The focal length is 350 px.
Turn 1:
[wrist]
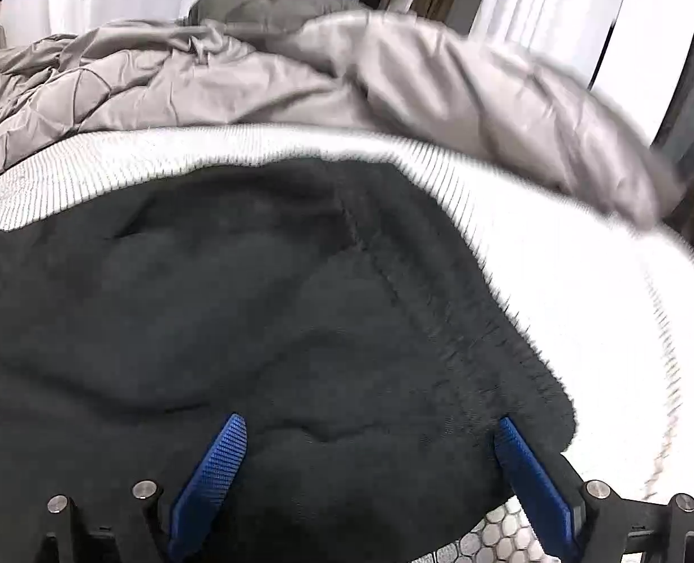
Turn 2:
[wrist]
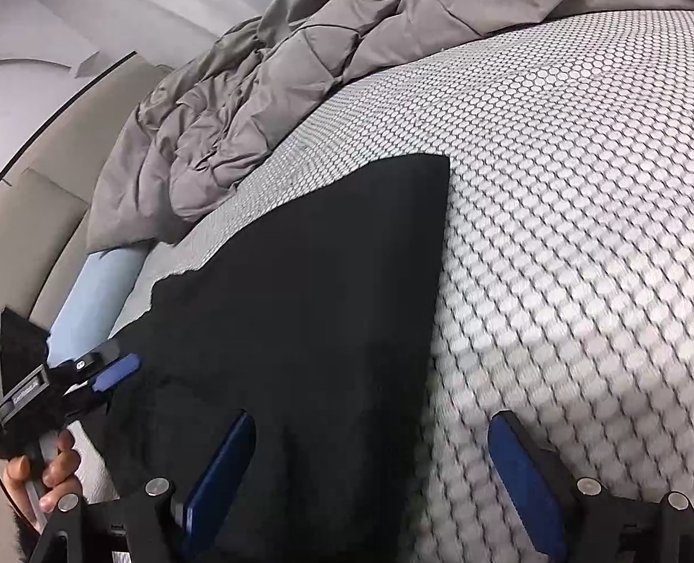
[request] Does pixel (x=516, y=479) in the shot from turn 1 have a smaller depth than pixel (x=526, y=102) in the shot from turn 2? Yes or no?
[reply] yes
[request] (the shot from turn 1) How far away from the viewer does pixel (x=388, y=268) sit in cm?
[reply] 14.3
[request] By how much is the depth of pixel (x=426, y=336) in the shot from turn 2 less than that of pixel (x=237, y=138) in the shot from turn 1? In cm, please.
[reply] 31.7
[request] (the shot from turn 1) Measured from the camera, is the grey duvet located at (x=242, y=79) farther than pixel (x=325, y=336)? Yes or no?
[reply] yes
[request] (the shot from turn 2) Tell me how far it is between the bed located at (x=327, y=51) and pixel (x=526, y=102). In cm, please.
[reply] 41.2
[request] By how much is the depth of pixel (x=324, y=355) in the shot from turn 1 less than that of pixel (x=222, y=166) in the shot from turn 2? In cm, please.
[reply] 47.8
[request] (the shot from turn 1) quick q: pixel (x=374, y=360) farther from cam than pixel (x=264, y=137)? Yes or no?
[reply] no
